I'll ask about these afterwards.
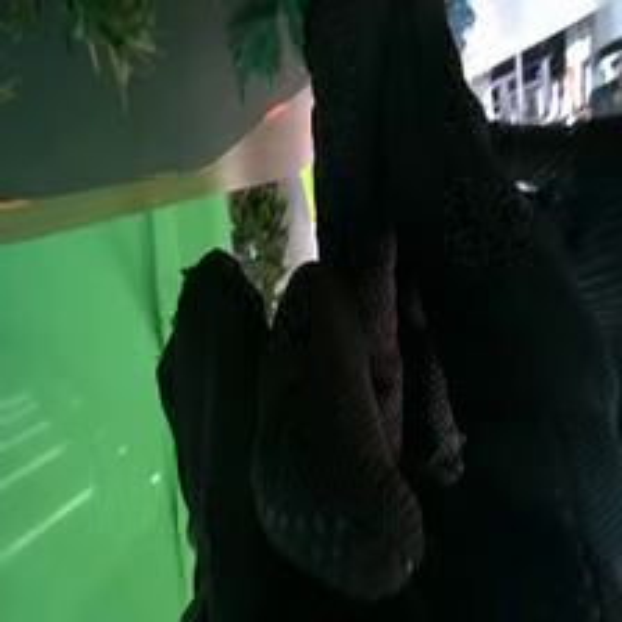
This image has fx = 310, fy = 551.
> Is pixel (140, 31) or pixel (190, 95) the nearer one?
pixel (140, 31)
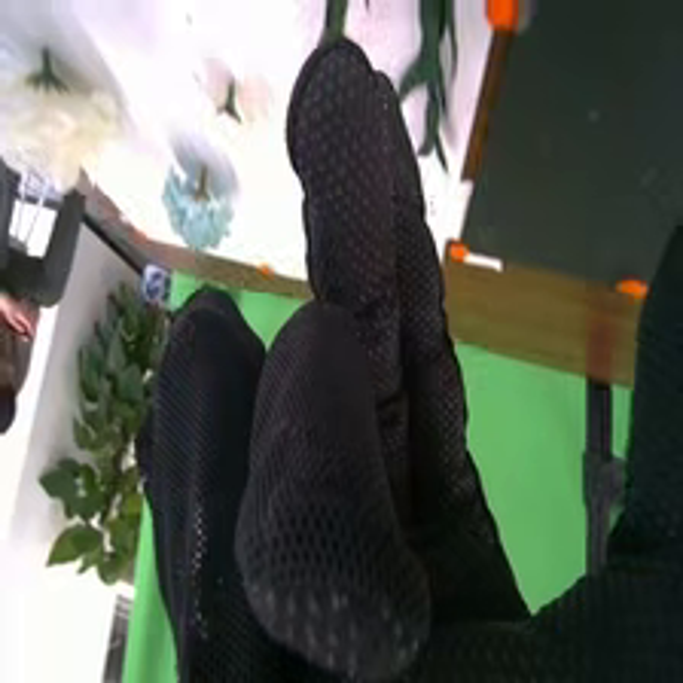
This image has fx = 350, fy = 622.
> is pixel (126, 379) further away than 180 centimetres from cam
yes
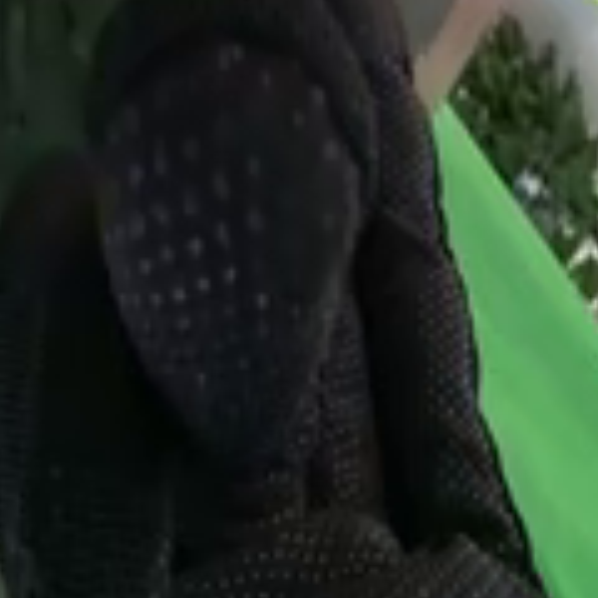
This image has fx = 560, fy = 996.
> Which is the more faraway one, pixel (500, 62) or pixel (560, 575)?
pixel (500, 62)
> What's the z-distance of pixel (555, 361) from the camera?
138.4 centimetres
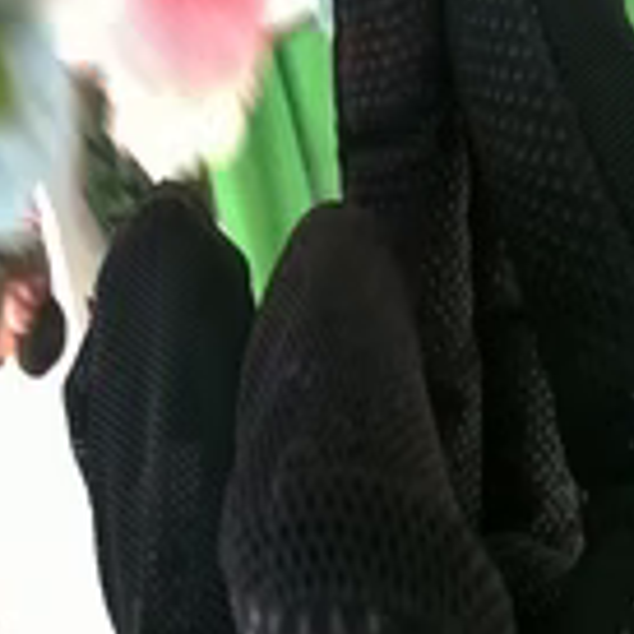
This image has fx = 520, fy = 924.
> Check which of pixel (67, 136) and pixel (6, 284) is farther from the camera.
pixel (6, 284)
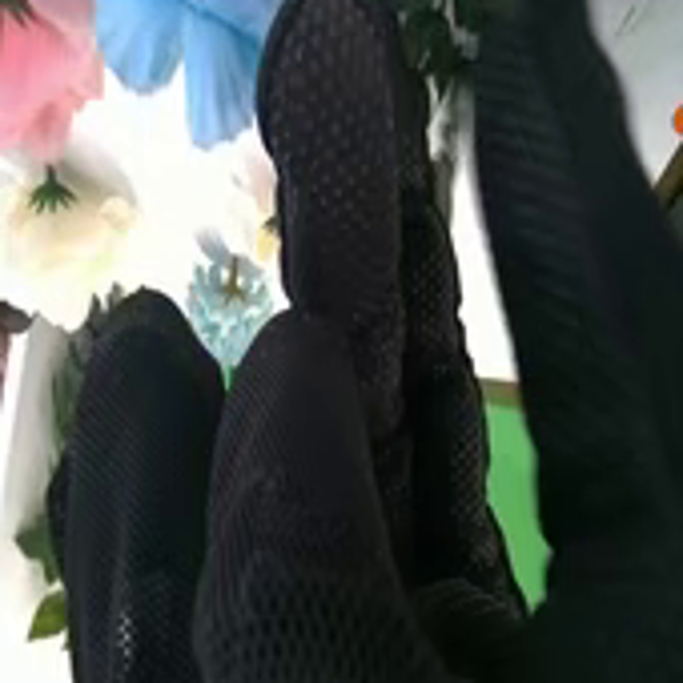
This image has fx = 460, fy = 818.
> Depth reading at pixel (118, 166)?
20.1 centimetres
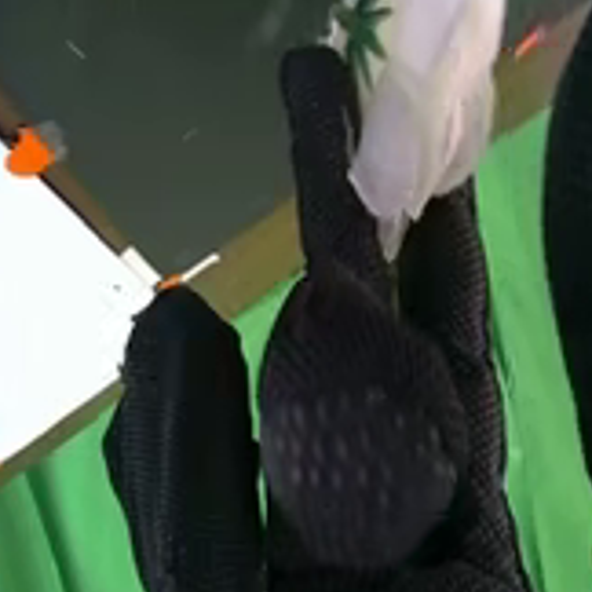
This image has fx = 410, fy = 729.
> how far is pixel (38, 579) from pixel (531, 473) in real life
147.3 centimetres
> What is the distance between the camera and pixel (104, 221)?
19.3 centimetres
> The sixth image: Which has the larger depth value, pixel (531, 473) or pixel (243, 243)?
pixel (531, 473)
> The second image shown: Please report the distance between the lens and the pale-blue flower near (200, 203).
24.0 centimetres
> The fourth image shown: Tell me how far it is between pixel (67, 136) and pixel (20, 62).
1.7 centimetres
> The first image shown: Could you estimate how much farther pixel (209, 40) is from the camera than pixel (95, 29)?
3.1 centimetres
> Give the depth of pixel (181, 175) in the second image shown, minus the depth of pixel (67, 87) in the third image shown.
11.3 centimetres
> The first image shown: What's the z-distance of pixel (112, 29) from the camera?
8.4 centimetres
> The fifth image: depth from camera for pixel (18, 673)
261.7 centimetres
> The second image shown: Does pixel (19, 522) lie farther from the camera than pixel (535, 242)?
yes
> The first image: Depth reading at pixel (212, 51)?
12.0 centimetres
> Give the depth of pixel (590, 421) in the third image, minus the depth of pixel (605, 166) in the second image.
120.7 centimetres
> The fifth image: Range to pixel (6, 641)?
255.8 centimetres
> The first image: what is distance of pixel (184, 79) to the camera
12.9 centimetres
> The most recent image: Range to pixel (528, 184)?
122.5 centimetres
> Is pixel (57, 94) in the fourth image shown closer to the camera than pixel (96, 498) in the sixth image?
yes
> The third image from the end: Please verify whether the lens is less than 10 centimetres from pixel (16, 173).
no
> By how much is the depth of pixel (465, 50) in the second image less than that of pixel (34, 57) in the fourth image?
2.5 centimetres
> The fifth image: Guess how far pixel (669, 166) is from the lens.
12.5 centimetres
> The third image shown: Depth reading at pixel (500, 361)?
138.6 centimetres
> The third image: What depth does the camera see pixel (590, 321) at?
138.4 centimetres
